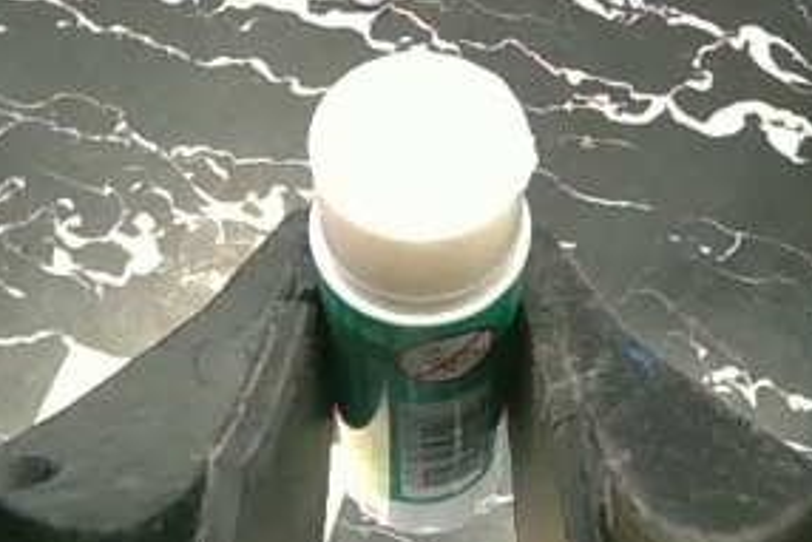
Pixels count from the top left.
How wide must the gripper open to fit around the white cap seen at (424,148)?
Close to 0.6 in.

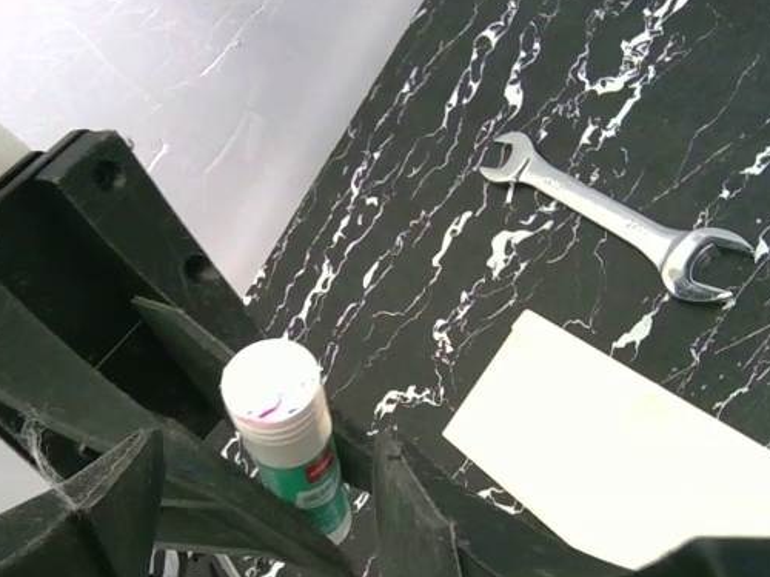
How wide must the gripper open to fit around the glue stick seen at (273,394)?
Close to 0.7 in.

